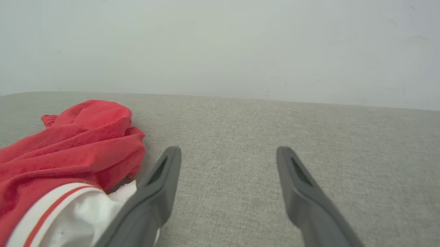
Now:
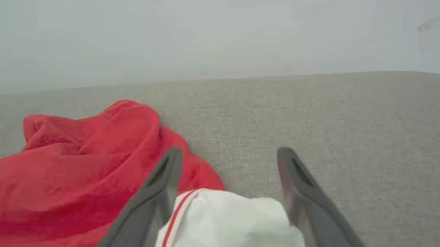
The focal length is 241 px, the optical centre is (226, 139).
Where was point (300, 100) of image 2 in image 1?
[404, 134]
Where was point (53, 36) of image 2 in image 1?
[129, 43]
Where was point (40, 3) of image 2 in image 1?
[124, 10]
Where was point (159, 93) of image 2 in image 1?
[236, 108]
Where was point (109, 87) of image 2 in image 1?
[182, 96]
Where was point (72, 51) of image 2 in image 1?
[144, 60]
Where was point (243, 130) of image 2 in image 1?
[345, 158]
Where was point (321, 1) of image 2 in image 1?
[414, 33]
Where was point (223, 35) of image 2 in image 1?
[299, 58]
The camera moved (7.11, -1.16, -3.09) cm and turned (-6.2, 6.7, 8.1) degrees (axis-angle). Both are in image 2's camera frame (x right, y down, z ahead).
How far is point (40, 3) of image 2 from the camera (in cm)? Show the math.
In image 1: (124, 10)
Lens distortion: too large to triangulate
Depth by eye ~ 50.5 cm
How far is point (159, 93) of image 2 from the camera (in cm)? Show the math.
In image 1: (236, 108)
Lens distortion: small
With the camera's turn undone = (236, 108) rotated by (6.2, -6.7, -8.1) degrees = (201, 82)
Disparity in x = 201 - 159 = 42 px
Pixels from centre = 201 - 226 = -25 px
Depth = (focal length * move right - pixels from centre * move ahead) / disparity = (241 * 7.11 - (-25) * (-3.09)) / 42 = (1713.51 - 77.25) / 42 = 1636.26 / 42 = 39.0 cm
